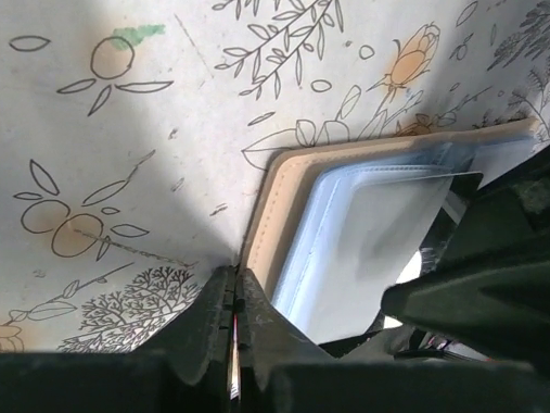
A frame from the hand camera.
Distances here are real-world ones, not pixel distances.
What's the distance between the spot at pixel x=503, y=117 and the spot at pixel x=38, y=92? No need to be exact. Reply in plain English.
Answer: The Euclidean distance from the spot at pixel x=503, y=117 to the spot at pixel x=38, y=92 measures 186 millimetres.
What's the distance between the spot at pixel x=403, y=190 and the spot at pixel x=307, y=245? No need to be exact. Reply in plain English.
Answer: The Euclidean distance from the spot at pixel x=403, y=190 to the spot at pixel x=307, y=245 measures 41 millimetres.
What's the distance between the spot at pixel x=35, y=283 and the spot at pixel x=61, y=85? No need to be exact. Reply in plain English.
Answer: The Euclidean distance from the spot at pixel x=35, y=283 to the spot at pixel x=61, y=85 measures 49 millimetres.
